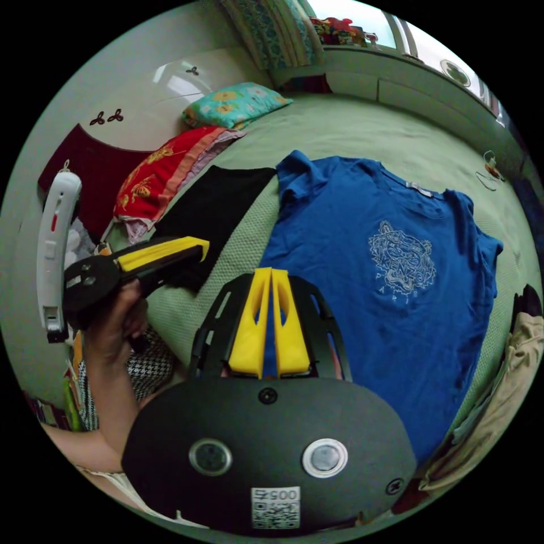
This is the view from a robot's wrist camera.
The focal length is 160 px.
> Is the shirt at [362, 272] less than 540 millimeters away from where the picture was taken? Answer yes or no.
yes
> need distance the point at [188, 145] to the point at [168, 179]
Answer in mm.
174
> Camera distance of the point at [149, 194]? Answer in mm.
444
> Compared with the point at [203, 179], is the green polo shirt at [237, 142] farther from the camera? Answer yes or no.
not in the image
